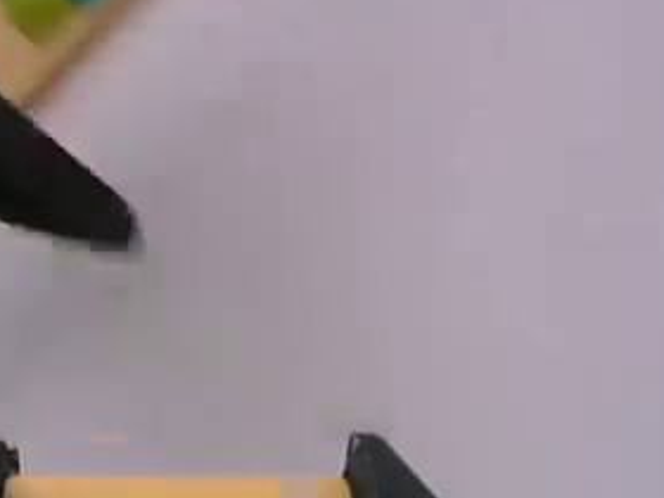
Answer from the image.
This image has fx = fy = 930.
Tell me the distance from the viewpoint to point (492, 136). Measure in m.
0.348 m.
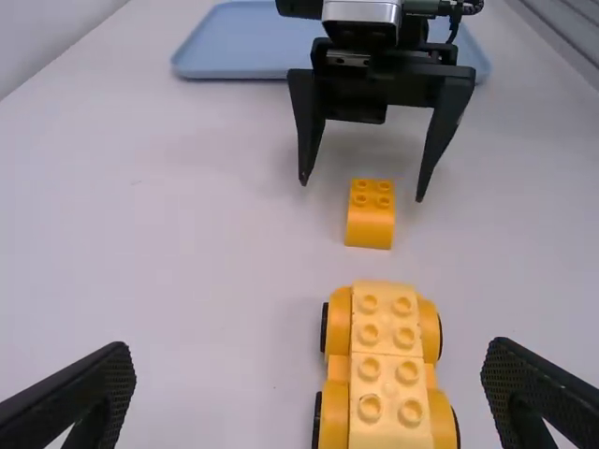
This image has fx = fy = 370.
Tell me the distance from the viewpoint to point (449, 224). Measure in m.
0.270 m.
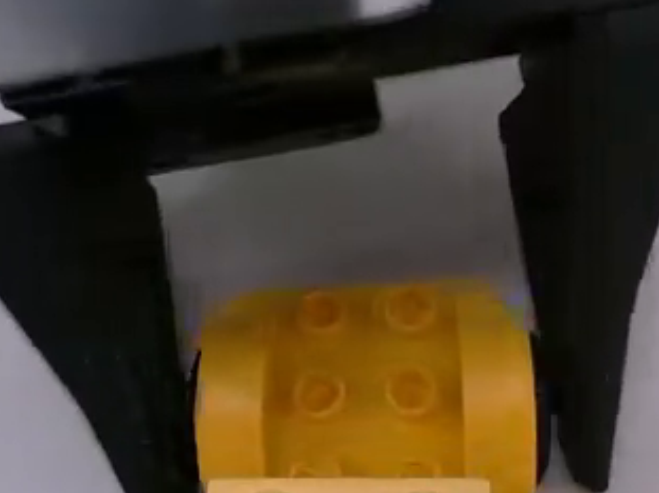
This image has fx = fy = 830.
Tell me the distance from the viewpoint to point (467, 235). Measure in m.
0.187 m.
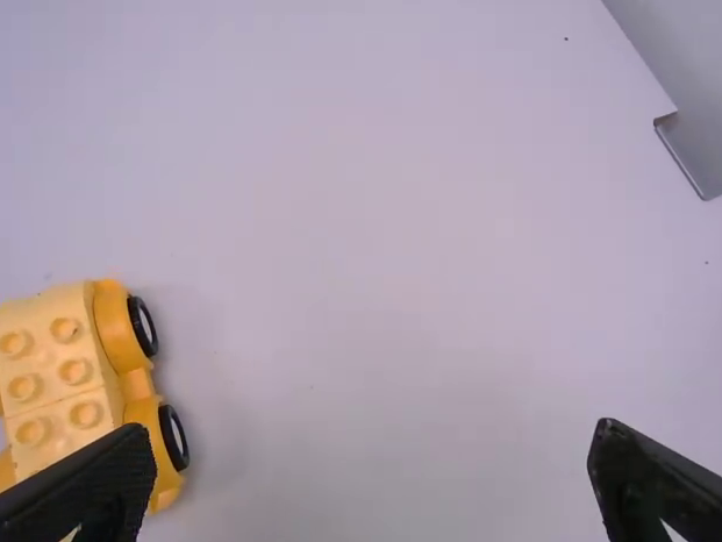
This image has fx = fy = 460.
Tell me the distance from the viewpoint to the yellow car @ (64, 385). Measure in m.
0.158 m.
